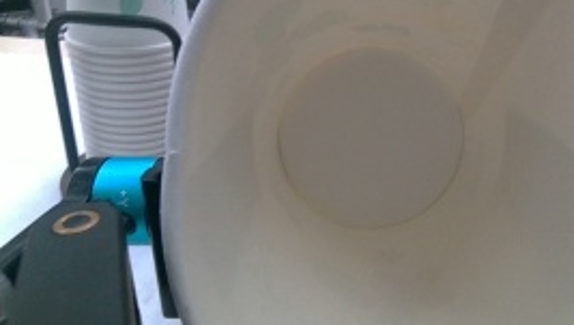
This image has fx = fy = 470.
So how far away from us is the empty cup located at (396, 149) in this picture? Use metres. 0.100m
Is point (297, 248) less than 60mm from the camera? no
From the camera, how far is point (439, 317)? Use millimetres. 95mm
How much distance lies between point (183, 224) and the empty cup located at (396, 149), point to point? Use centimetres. 4.7cm
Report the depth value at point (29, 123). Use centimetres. 41.2cm
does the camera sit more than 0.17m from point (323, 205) no
